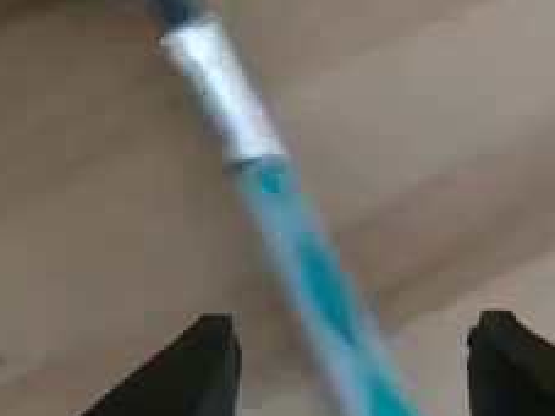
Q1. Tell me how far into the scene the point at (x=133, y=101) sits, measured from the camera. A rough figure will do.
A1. 119 mm

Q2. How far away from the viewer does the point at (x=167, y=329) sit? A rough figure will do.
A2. 125 mm

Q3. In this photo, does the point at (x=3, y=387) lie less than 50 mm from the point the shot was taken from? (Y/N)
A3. N

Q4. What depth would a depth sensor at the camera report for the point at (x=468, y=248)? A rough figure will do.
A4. 139 mm

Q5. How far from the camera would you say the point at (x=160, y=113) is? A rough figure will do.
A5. 120 mm

